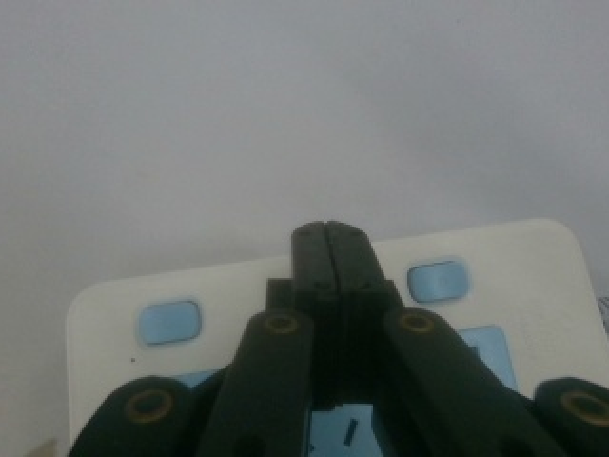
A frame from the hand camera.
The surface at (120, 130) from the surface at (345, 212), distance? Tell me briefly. Somewhere around 3.9 in.
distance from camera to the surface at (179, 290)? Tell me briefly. Estimated at 5.0 in.
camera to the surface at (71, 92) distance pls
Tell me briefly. 6.7 in.
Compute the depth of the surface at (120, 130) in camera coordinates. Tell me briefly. Estimated at 6.6 in.
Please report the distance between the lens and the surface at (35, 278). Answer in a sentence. That's 6.0 in.
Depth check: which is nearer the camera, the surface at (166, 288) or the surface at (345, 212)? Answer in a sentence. The surface at (166, 288) is in front.
